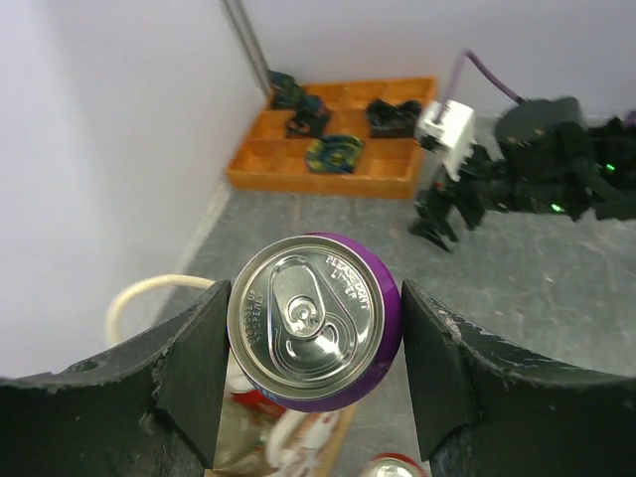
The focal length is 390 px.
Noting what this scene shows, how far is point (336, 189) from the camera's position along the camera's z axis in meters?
0.660

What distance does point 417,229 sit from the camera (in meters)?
0.514

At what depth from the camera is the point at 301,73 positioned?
815 millimetres

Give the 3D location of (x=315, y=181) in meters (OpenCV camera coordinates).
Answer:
(-0.014, -0.095, 0.659)

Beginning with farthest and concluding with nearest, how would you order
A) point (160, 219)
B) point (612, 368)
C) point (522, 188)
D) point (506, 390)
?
point (160, 219)
point (612, 368)
point (522, 188)
point (506, 390)

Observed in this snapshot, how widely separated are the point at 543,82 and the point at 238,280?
719 millimetres

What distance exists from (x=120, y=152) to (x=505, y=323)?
0.568 meters

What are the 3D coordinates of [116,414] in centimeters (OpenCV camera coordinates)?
(-3.3, 2.8, 6.0)

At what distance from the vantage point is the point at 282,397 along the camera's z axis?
0.121 m

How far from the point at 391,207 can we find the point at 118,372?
22.97 inches

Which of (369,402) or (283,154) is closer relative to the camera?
(369,402)

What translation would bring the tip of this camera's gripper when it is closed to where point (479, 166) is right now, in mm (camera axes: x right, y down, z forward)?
(176, -99, 283)

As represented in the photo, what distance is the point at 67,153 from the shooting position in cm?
48.5

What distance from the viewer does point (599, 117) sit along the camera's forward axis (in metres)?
0.661

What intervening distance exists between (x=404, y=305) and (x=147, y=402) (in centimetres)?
8.8

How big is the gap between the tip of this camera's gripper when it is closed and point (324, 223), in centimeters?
50.1

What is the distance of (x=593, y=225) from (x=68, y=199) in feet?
2.270

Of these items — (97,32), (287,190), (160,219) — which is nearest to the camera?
(97,32)

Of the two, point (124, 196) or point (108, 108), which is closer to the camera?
point (108, 108)

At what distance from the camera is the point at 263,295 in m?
0.130

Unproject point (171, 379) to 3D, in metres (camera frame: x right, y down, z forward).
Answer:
(-0.032, 0.030, 0.082)

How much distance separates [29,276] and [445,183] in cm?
50.4

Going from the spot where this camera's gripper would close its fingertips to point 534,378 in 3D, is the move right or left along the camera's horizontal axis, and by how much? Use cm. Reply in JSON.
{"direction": "right", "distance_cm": 3.4}

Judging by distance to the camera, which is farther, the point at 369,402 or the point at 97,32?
the point at 97,32

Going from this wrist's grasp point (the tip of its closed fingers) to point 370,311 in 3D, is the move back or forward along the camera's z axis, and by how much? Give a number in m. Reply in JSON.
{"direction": "back", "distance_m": 0.022}

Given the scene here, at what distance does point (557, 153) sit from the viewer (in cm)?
34.1

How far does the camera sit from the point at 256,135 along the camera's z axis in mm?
794
